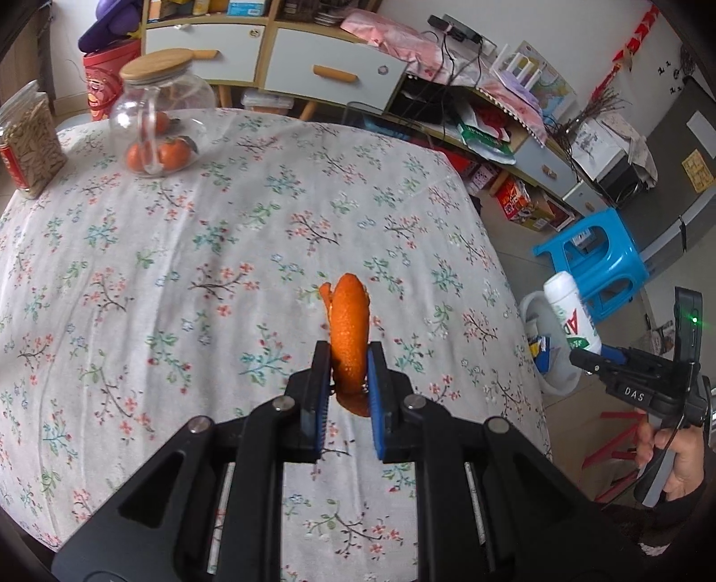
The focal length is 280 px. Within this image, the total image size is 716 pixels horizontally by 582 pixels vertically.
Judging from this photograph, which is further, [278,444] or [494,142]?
[494,142]

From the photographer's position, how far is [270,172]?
298 millimetres

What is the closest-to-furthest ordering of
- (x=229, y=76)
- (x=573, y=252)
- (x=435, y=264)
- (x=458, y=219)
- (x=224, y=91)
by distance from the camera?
(x=435, y=264), (x=458, y=219), (x=229, y=76), (x=224, y=91), (x=573, y=252)

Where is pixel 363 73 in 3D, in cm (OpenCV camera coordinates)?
(4.2, -57.4, 60.2)

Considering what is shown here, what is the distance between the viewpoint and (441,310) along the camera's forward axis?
0.284m

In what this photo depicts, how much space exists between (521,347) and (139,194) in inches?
19.34

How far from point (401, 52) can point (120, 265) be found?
2.611 ft

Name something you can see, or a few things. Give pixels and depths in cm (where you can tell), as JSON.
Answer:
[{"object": "bottle", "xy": [571, 314], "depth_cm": 20.4}, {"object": "blue plastic stool", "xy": [595, 260]}, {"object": "floral tablecloth", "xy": [224, 251], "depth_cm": 23.4}]

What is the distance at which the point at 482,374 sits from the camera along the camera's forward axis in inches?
10.30

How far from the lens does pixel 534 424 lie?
0.249 m

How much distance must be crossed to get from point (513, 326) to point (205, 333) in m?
0.353

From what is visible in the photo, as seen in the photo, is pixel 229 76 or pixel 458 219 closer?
pixel 458 219

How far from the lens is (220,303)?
21.2 centimetres

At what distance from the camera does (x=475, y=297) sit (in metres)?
0.313

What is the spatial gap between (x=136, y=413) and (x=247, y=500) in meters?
0.180

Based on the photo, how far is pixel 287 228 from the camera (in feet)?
0.889

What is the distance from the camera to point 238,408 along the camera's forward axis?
179mm

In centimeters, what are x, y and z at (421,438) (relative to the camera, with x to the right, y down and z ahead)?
(2.0, 4.2, 6.3)
